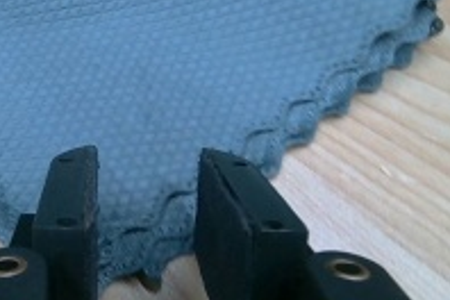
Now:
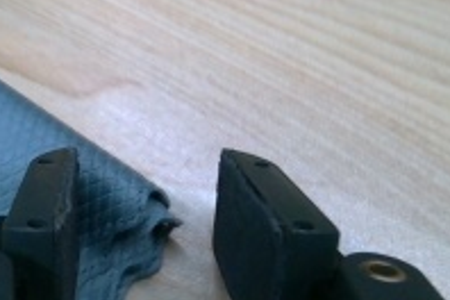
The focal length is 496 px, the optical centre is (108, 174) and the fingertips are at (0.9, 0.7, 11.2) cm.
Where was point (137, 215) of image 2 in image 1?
[400, 23]
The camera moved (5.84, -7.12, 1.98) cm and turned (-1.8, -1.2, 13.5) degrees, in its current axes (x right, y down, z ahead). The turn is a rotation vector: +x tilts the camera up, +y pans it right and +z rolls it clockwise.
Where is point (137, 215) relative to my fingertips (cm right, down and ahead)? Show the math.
In image 1: (400, 23)
Lens distortion: small
Corrected for the turn = (400, 23) rotated by (1.8, 1.2, -13.5) degrees = (371, -63)
Shift in y = -63 - 215 = -278 px
Pixels from centre = -63 - 174 = -237 px
Depth = (focal length * move down - pixels from centre * move ahead) / shift = (496 * (-7.12) - (-237) * 1.98) / (-278) = (-3531.52 - (-469.26)) / (-278) = -3062.26 / (-278) = 11.0 cm
Right of the camera = (x - centre x) * depth / focal length = (137 - 108) * 11.0 / 496 = 0.6 cm
Down from the camera = (y - centre y) * depth / focal length = (215 - 174) * 11.0 / 496 = 0.9 cm
Offset = (right, down, depth) - fingertips = (0.6, 0.9, 11.0) - (0.9, 0.7, 11.2) = (-0.3, 0.2, -0.2) cm
If I closed now, would that point be between the fingertips? yes
